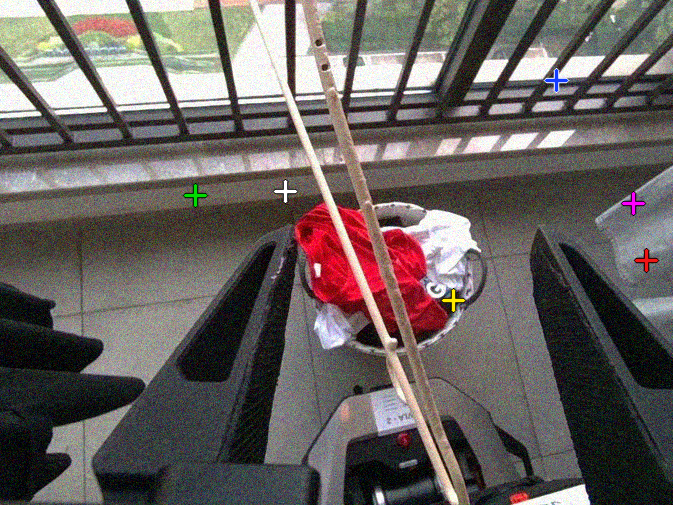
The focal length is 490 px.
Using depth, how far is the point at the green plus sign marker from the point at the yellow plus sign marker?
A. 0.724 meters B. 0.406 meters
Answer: A.
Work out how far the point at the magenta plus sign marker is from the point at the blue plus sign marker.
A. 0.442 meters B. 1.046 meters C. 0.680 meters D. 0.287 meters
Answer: A.
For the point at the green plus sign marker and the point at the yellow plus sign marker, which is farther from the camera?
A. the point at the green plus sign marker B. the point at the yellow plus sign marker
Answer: A.
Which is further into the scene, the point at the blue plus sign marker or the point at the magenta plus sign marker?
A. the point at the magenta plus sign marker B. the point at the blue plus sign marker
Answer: B.
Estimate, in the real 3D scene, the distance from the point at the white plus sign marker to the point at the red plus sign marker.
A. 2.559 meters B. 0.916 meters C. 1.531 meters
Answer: B.
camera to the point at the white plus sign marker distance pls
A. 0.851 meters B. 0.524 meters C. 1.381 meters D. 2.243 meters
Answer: C.
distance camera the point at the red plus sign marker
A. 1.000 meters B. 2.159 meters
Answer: A.
